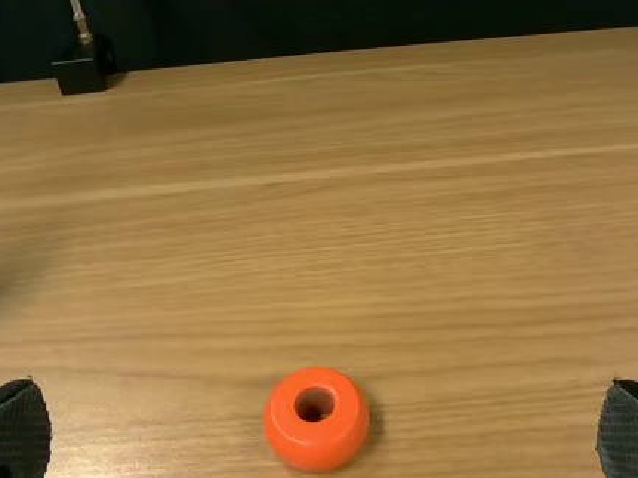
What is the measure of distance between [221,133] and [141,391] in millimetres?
252

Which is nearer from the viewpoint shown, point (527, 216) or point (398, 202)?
point (527, 216)

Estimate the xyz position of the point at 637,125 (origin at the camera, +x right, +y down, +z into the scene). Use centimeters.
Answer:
(24.3, -8.7, 43.1)

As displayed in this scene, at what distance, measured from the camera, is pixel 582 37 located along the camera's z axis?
57.2 centimetres

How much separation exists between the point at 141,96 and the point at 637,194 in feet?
1.412

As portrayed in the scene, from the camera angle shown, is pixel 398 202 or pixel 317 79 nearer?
pixel 398 202

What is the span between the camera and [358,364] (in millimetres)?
283

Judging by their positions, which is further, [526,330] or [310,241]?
[310,241]

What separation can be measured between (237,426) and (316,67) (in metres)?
0.398

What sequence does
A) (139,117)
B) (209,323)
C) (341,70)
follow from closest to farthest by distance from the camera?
(209,323)
(139,117)
(341,70)

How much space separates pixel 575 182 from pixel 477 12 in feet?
1.179

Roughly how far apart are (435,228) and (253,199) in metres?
0.127

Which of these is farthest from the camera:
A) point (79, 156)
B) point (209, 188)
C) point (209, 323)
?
point (79, 156)

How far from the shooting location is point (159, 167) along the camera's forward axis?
0.440m

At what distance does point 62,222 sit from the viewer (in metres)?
0.396

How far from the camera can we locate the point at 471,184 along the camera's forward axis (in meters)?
0.390

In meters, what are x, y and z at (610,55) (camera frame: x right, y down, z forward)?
(0.278, -0.175, 0.533)

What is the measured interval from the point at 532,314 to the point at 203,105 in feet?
1.142

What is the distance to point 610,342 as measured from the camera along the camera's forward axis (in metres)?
0.280

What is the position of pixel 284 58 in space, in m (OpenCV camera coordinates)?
(-0.036, -0.189, 0.590)

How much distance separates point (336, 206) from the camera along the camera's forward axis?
38.3cm

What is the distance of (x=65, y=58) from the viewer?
0.555 meters

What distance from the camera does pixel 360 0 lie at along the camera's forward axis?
2.159ft
